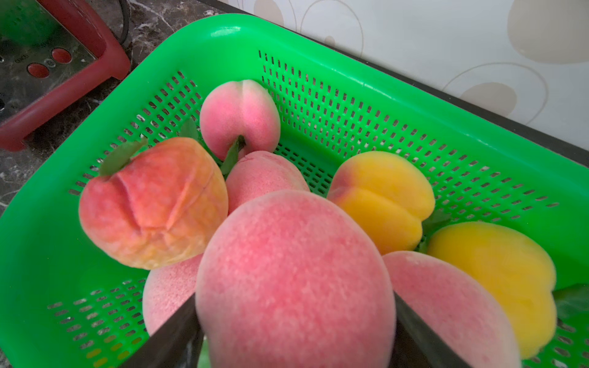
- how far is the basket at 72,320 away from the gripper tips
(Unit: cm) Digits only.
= 15.6
